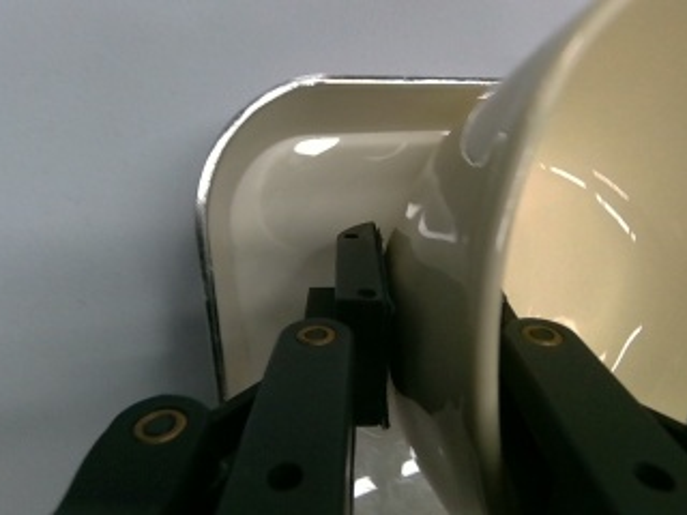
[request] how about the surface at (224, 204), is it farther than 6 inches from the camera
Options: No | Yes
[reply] No
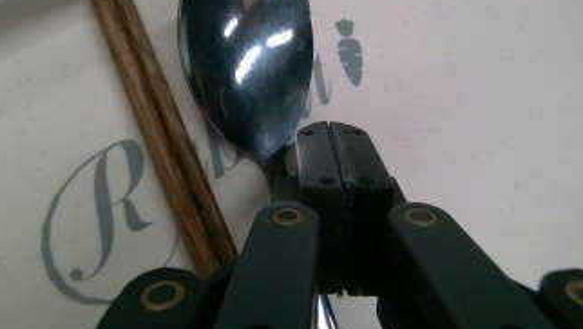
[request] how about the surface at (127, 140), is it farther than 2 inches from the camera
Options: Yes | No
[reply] Yes
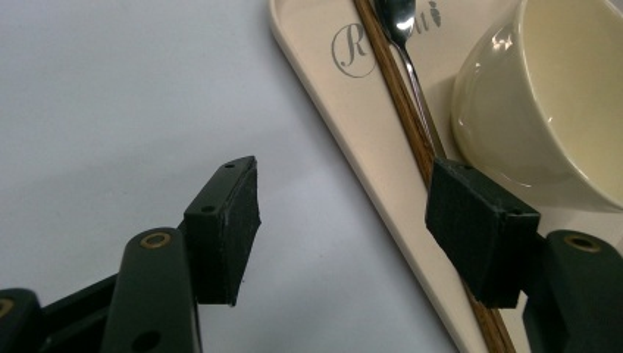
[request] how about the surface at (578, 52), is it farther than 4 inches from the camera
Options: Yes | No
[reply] Yes
